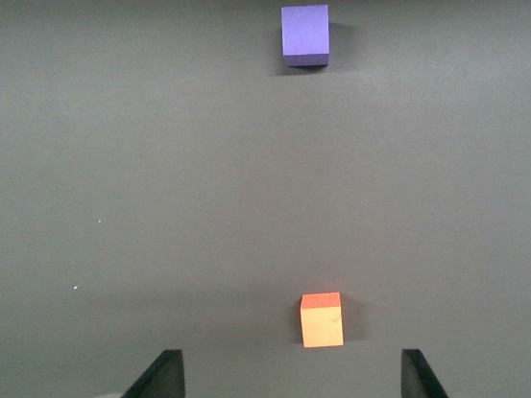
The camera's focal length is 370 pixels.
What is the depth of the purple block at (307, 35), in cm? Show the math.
Real size ≈ 6.1 cm
Edge pixels: (282, 36), (328, 35)
Size in the image = √((328 − 282)² + (36 − 35)²) = 46 px
Depth = focal length × real size ÷ size in the image = 370 × 6.1 ÷ 46 = 49.1 cm
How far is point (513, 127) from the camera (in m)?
0.552
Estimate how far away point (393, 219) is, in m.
0.584
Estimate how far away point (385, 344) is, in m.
0.623
